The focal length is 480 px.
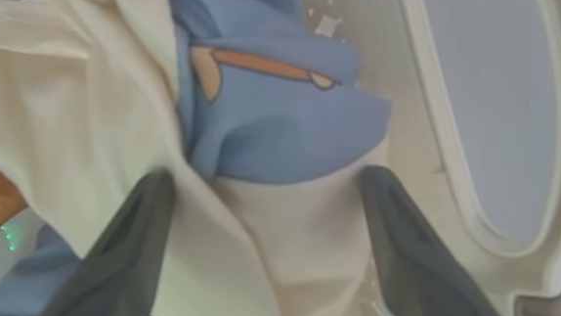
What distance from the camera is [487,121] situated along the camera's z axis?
315mm

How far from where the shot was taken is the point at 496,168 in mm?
319

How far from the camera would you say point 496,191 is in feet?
1.049

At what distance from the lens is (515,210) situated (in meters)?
0.327
